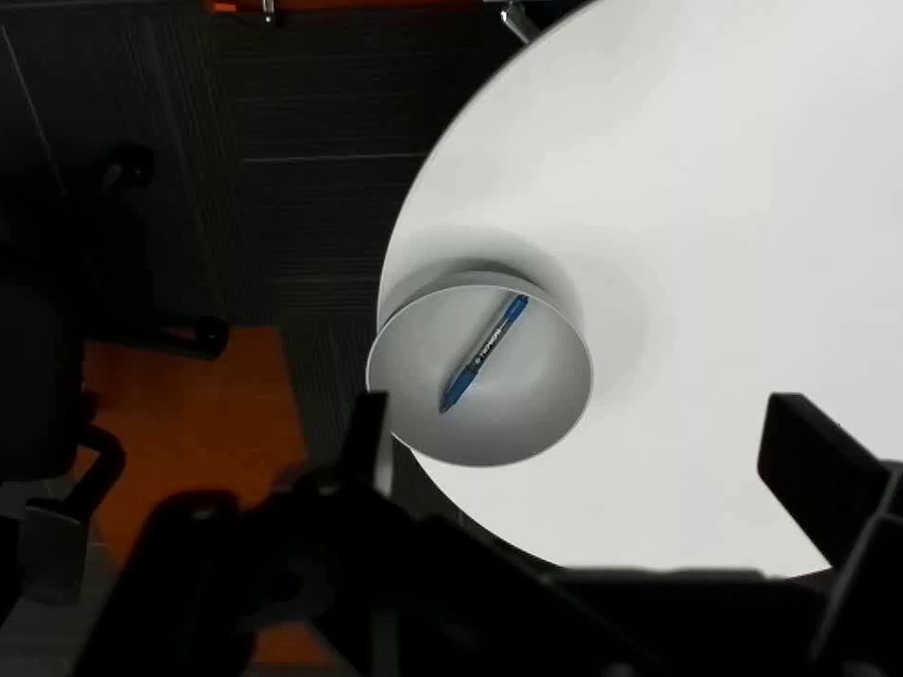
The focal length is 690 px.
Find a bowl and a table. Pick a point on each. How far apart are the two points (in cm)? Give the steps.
Bowl: at (501, 450), depth ≈ 56.7 cm
Table: at (758, 236), depth ≈ 51.5 cm
Offset across the image ≈ 25.2 cm
Depth offset = 56.7 − 51.5 = 5.2 cm
Total distance = √(offset across the image² + depth offset²) = √(25.2² + 5.2²) = 25.7 cm
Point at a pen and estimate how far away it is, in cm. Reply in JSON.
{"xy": [483, 354], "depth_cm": 56.2}
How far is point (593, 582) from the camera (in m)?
0.096
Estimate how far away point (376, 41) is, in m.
1.116
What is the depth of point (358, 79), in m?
1.150
